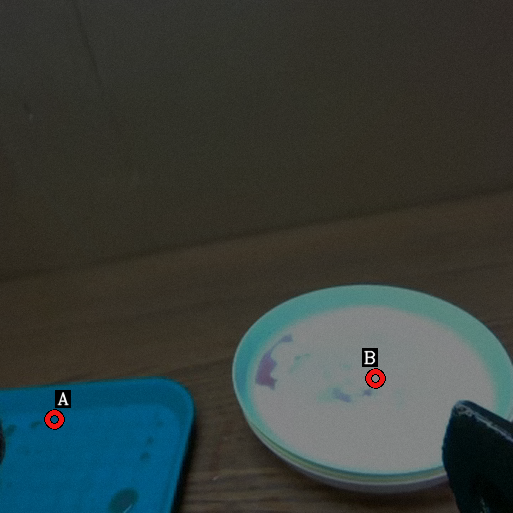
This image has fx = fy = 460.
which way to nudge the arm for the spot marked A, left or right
left
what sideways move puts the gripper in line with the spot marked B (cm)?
right by 11.0 centimetres
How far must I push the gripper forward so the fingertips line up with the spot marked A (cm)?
21.9 centimetres
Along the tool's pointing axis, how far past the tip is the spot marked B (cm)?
19.5 centimetres
